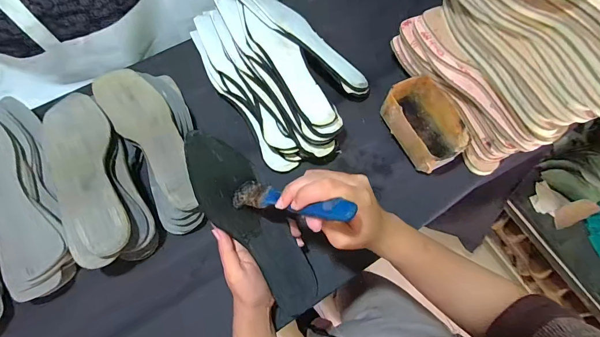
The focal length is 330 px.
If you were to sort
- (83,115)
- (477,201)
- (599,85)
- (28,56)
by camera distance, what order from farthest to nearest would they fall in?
1. (477,201)
2. (28,56)
3. (83,115)
4. (599,85)

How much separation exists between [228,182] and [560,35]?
1.295ft

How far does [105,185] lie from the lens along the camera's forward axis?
40.3 cm

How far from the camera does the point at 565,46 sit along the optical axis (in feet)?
1.168

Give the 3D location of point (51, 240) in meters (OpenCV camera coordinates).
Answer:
(-0.296, 0.085, 0.391)

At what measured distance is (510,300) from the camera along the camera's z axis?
335 millimetres

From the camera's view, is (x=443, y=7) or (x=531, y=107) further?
(x=443, y=7)

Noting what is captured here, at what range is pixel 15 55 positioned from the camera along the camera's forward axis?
59.8 centimetres

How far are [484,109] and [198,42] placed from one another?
445 millimetres

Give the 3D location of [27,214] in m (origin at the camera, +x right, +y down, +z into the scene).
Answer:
(-0.324, 0.055, 0.392)

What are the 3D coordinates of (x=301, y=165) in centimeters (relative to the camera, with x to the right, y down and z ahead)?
(0.2, -0.4, 49.1)

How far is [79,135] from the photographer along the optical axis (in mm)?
437

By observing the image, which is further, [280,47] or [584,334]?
[280,47]

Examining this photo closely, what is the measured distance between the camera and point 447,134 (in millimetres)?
491

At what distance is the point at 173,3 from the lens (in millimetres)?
729

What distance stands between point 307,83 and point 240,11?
16.6cm

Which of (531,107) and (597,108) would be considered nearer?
(597,108)

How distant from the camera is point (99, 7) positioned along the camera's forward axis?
0.589m

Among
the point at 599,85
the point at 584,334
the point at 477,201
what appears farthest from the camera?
the point at 477,201

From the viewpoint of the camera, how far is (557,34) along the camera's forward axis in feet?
1.171

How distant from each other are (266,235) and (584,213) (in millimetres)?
781

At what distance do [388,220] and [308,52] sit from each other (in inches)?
12.14

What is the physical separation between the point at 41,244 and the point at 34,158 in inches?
5.44
